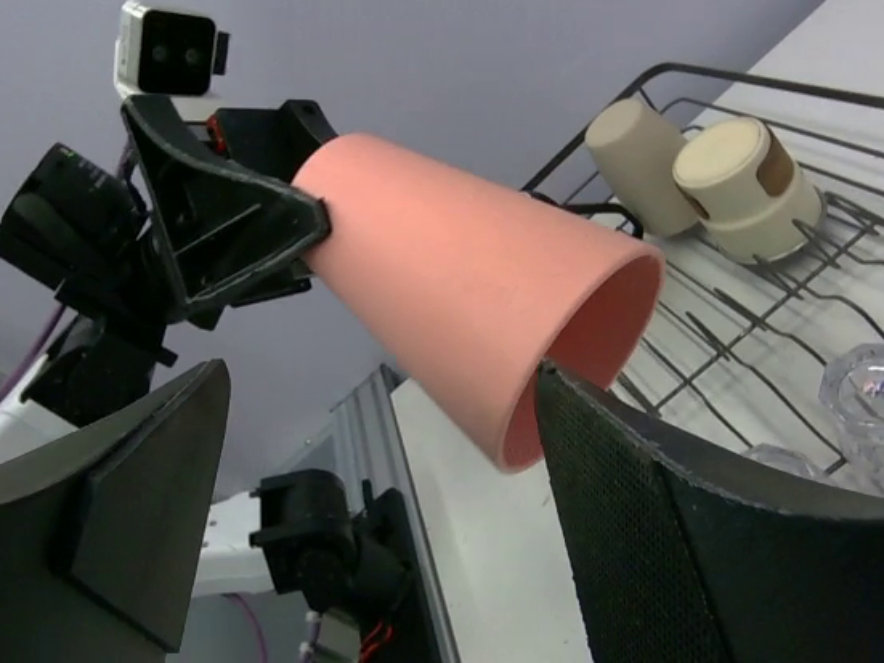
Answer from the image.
As seen from the camera, a string stretched from the beige cup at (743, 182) to the gripper would run in which direction, right or left?
=> Left
Should a rope on the beige cup be pulled leftwards to centre it in the frame?
=> Yes
Of left or right, which half of the picture contains the part of the dish rack at (740, 342)?
=> Right
